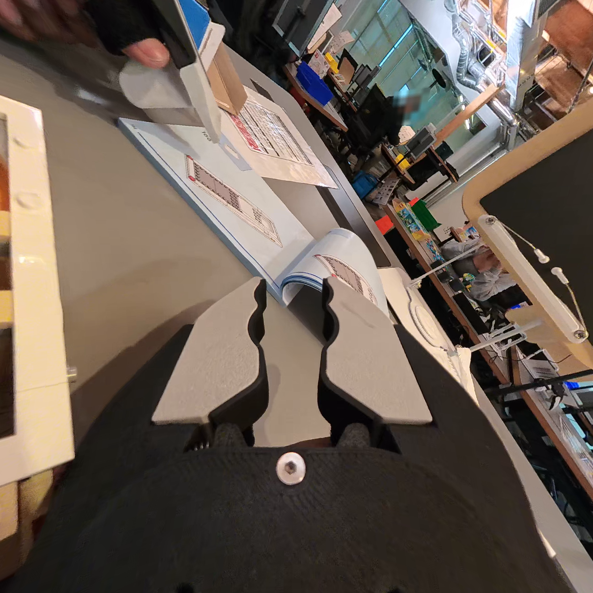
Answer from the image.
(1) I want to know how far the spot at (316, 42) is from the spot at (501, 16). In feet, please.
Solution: 15.6
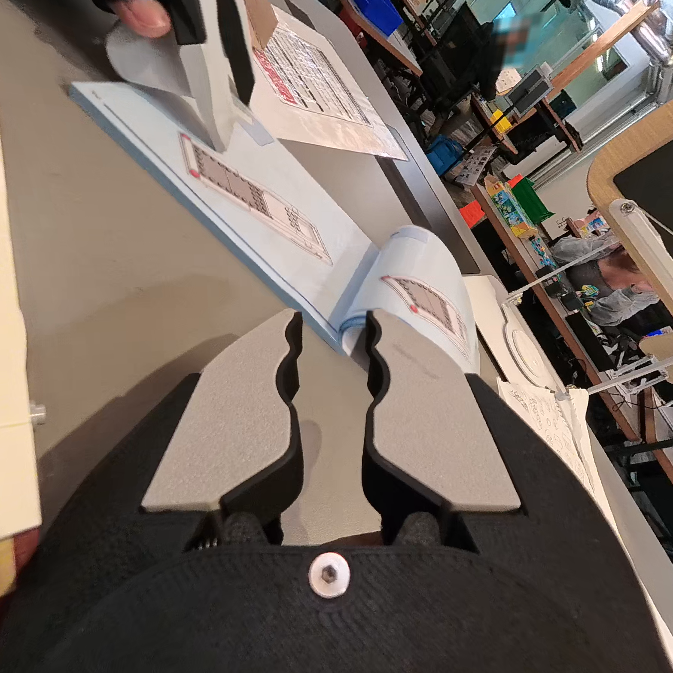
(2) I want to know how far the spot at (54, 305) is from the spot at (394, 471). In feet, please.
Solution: 0.4
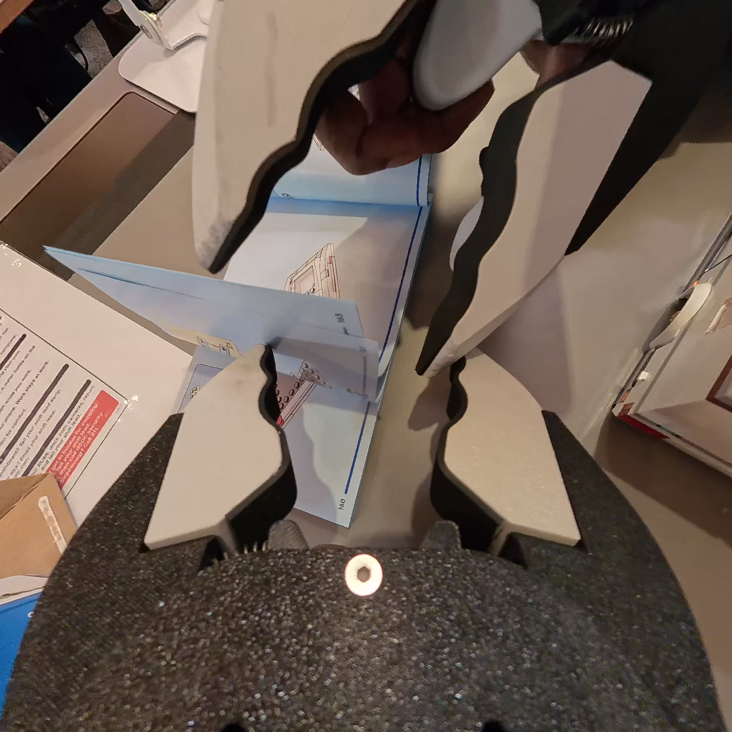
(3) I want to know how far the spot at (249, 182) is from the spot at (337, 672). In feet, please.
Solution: 0.3
